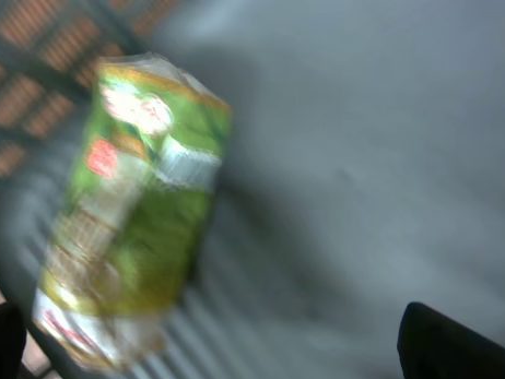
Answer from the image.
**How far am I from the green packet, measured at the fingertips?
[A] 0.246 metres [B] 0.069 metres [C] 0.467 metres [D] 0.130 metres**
B

